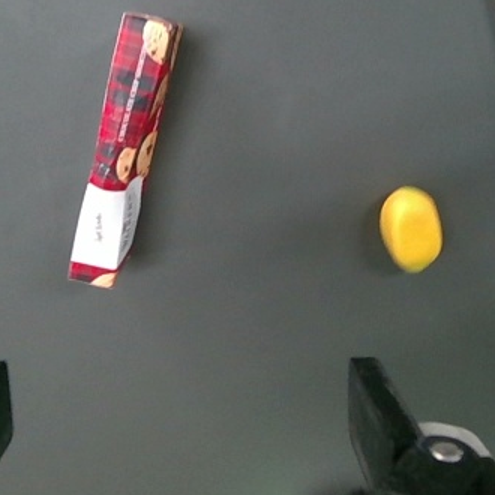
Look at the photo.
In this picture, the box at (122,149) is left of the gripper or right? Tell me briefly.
Left for the box at (122,149).
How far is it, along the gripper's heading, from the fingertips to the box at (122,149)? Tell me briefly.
Estimated 12.8 inches.
